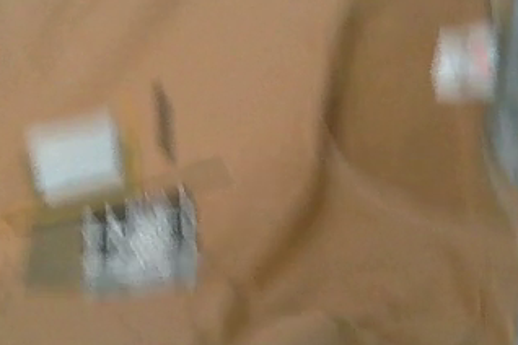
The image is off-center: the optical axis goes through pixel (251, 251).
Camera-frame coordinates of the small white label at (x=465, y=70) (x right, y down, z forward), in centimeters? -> (10.6, -9.0, 31.5)
